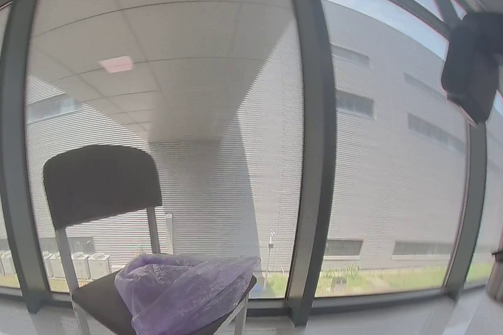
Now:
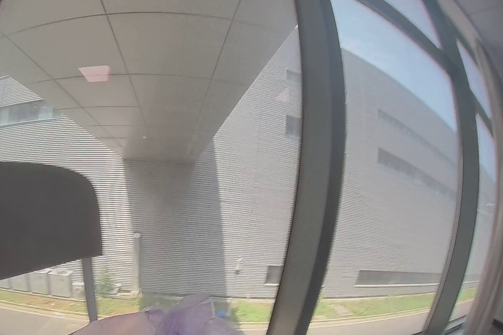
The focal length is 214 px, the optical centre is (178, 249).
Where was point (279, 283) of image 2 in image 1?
[295, 234]
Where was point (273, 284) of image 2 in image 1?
[290, 232]
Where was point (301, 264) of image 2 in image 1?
[310, 211]
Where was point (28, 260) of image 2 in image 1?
[119, 205]
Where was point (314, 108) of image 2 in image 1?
[310, 87]
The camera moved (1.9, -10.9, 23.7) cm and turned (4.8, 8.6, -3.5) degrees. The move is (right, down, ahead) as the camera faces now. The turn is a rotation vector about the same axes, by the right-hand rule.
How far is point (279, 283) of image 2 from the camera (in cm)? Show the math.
Same point in image 1: (295, 234)
Lens distortion: too large to triangulate
Depth by eye ~ 80.7 cm
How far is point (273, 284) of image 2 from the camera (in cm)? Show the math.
Same point in image 1: (290, 232)
Lens distortion: too large to triangulate
Depth by eye ~ 81.2 cm
